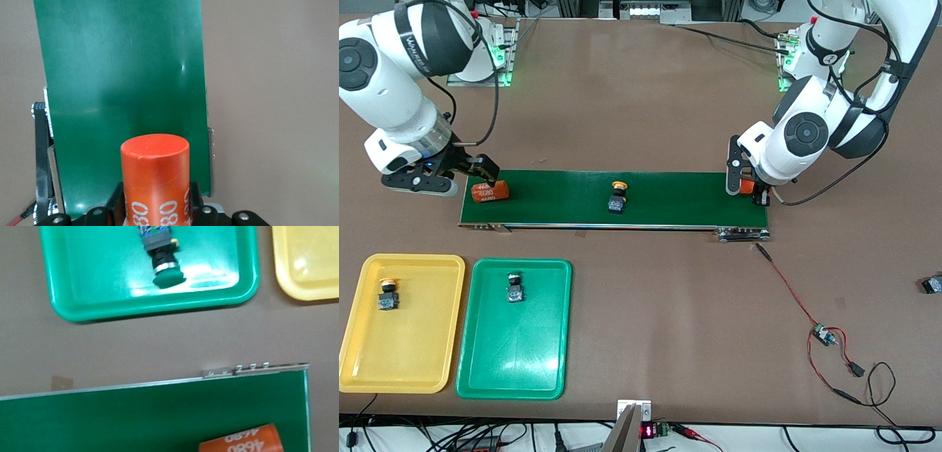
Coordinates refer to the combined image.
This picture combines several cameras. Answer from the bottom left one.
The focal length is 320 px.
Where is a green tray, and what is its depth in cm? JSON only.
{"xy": [97, 297], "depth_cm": 40.4}
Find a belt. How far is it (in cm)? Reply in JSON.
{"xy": [97, 446], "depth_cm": 35.4}
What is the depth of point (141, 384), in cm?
34.9
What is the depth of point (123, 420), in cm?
34.9
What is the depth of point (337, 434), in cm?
41.4
